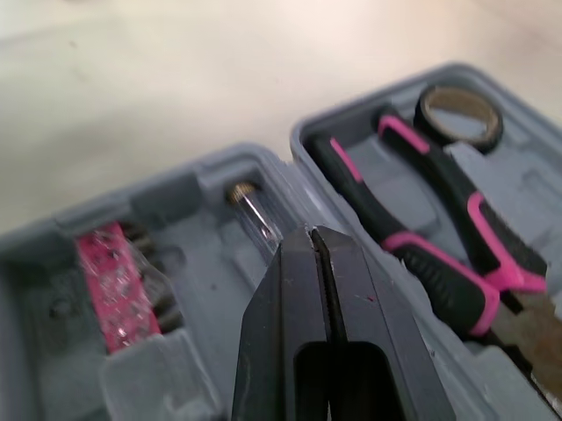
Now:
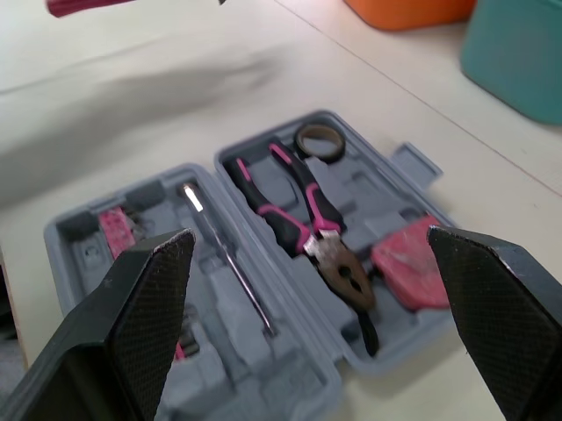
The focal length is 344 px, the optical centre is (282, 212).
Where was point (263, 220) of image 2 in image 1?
[401, 264]
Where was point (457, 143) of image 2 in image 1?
out of view
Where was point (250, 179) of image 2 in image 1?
[361, 179]
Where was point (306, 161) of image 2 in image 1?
[451, 151]
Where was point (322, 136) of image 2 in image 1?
[459, 107]
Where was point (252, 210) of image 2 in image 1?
[375, 241]
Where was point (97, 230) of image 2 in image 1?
[74, 267]
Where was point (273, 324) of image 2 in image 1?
out of view
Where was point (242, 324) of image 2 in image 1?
out of view
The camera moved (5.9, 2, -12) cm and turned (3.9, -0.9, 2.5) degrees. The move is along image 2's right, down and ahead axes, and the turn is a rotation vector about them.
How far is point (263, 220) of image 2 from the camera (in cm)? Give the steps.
Same point in image 1: (401, 264)
Lens distortion: small
Corrected for the turn = (401, 264) rotated by (-3.9, 0.9, -2.5) degrees = (411, 283)
Shift in x = 411 - 263 = 148 px
Pixels from centre = 411 - 282 = 129 px
Depth = (focal length * move right - pixels from centre * move ahead) / shift = (344 * 5.9 - 129 * (-12)) / 148 = (2029.6 - (-1548)) / 148 = 3577.6 / 148 = 24.2 cm
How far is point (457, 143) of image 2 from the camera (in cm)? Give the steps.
Same point in image 1: out of view, so can't triangulate
Estimated depth ≈ 30.8 cm
